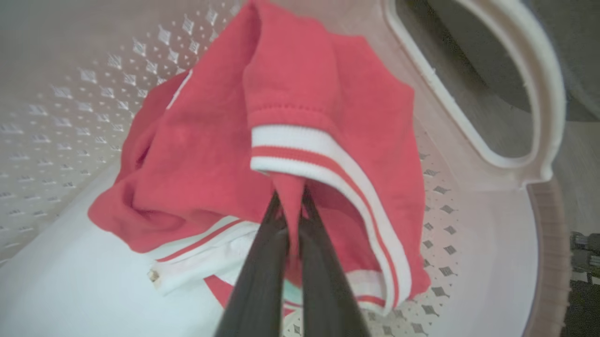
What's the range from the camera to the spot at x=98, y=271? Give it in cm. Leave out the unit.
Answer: 14.6
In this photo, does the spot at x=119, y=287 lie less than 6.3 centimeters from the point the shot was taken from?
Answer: no
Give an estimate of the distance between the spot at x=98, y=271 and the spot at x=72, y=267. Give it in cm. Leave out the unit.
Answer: 1.6
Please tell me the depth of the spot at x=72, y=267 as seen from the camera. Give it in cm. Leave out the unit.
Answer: 14.1
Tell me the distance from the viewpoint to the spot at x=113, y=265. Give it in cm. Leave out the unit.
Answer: 15.0
